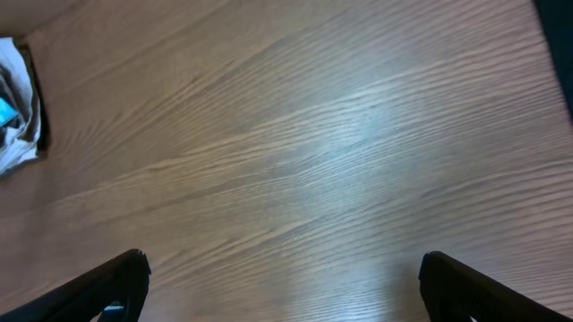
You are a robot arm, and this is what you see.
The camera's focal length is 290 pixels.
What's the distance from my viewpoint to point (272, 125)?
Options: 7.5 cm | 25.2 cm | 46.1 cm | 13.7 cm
46.1 cm

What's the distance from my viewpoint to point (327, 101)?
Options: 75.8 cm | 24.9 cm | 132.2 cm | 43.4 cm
43.4 cm

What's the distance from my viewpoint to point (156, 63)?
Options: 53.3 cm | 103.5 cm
53.3 cm

